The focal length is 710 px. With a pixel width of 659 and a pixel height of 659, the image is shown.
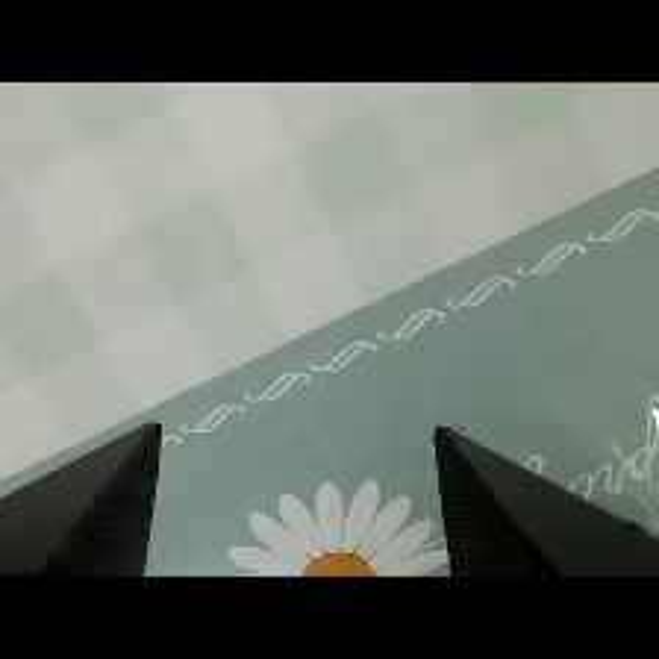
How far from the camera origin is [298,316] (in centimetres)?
32.9

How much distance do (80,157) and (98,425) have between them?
0.412ft

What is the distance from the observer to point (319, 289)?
12.81 inches

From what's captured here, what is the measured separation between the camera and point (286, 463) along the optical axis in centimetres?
35.1

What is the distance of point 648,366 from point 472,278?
10.1cm

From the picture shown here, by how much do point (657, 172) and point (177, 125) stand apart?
0.699ft

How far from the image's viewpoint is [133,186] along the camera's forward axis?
1.008 feet

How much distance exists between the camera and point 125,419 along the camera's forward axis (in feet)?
1.116

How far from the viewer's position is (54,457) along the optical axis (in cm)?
34.5

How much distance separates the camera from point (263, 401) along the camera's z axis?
34.1cm

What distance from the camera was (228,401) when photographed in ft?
1.116

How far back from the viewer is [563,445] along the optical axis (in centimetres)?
35.4

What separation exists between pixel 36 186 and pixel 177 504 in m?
0.165

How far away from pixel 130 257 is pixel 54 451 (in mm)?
105

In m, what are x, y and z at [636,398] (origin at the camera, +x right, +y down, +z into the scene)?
(0.163, 0.029, 0.349)

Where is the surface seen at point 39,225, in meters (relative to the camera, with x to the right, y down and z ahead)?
(-0.118, -0.051, 0.311)

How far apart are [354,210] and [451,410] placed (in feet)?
0.359

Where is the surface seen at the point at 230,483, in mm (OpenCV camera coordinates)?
(-38, 71, 353)
